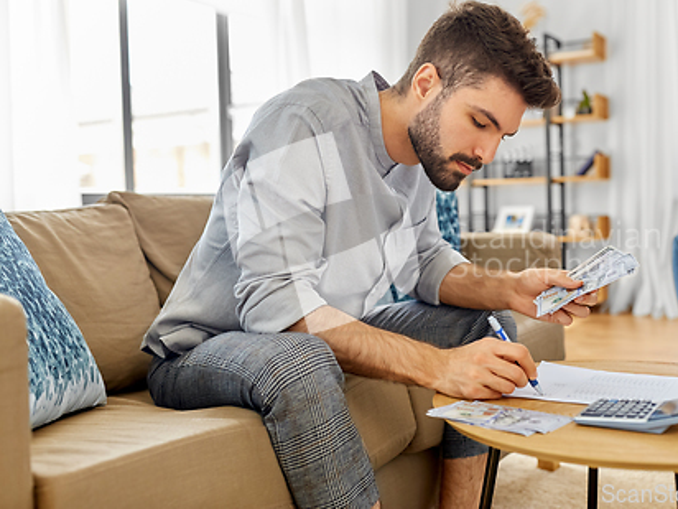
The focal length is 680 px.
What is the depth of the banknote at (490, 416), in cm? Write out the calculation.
Edge pixels: (434, 408), (558, 428)
Physical size: about 15.3 cm
Apparent size = sqrt((558 - 434)^2 + (428 - 408)^2) = 126 px
Depth = focal length * physical size / apparent size = 680 * 15.3 / 126 = 82.6 cm
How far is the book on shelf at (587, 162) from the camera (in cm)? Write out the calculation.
Edge pixels: (599, 151), (578, 175)
Physical size: about 20.6 cm
Apparent size = sqrt((599 - 578)^2 + (175 - 151)^2) = 32 px
Depth = focal length * physical size / apparent size = 680 * 20.6 / 32 = 437.8 cm
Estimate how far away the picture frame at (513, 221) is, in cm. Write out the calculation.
Edge pixels: (495, 219), (533, 218)
Physical size: about 25.6 cm
Apparent size = sqrt((533 - 495)^2 + (219 - 218)^2) = 38 px
Depth = focal length * physical size / apparent size = 680 * 25.6 / 38 = 458.1 cm
